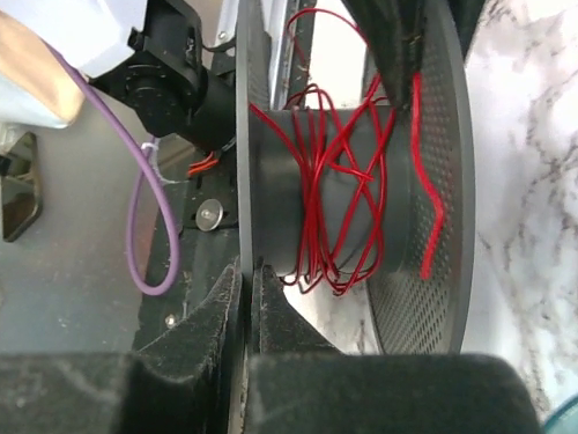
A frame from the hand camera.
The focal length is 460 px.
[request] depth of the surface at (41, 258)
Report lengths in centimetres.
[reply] 55.4
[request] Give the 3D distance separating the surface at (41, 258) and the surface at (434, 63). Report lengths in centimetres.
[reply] 55.2
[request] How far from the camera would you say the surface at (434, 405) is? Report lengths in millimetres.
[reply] 32
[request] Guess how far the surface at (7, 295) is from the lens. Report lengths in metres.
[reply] 0.570
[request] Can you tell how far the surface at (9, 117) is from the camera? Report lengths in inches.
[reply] 25.5
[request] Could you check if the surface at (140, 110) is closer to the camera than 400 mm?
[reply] yes
